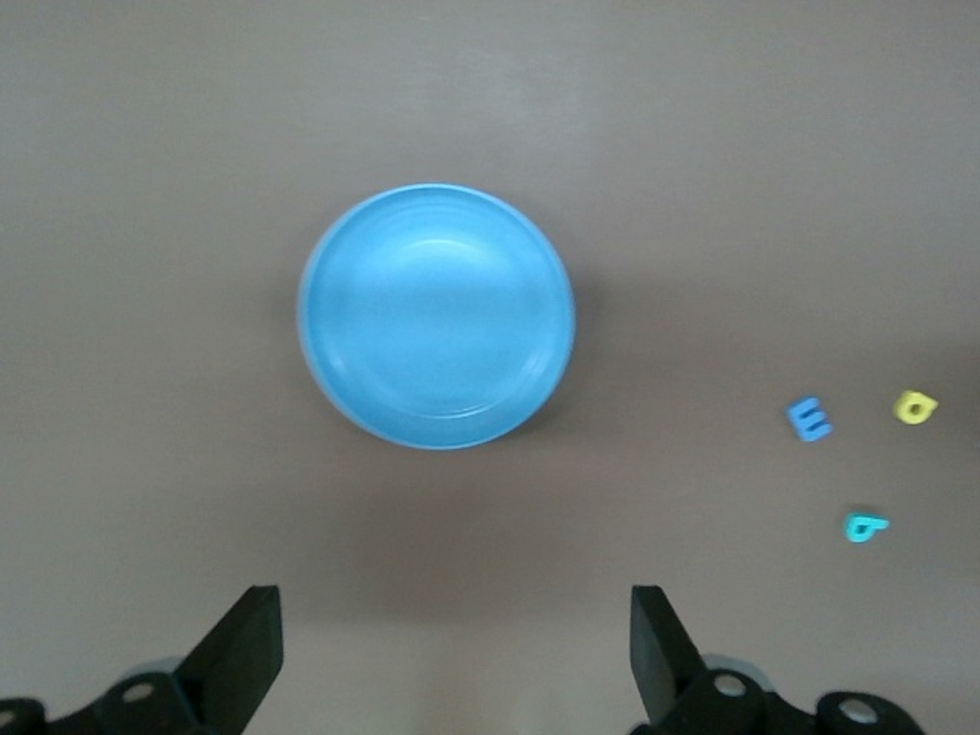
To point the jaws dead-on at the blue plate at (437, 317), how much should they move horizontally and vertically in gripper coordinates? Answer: left 3.4 cm and up 8.0 cm
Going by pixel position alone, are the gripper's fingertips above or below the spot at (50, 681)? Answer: above
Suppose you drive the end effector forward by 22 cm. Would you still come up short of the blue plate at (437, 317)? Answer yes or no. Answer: yes
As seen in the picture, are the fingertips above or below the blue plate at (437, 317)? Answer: below
